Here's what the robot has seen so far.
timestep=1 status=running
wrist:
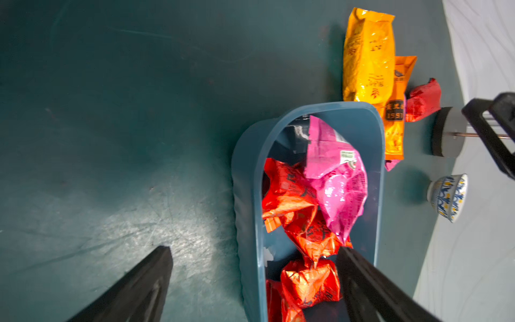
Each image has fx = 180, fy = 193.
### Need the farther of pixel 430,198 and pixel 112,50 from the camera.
Pixel 430,198

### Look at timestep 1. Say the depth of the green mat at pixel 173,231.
6.0 inches

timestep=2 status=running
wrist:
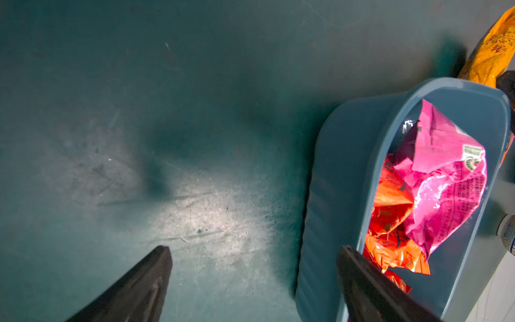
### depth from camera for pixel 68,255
4.2 inches

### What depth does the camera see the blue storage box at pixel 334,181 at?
4.8 inches

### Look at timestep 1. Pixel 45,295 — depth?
4.5 inches

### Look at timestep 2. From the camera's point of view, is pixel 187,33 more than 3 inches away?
Yep

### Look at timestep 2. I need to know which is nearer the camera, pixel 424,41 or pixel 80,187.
Pixel 80,187

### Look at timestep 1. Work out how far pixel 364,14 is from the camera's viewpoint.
7.8 inches

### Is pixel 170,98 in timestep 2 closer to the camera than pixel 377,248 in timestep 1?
Yep

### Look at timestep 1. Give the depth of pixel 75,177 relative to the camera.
4.6 inches

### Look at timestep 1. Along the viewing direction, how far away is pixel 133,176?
5.2 inches

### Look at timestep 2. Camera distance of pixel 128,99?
4.0 inches

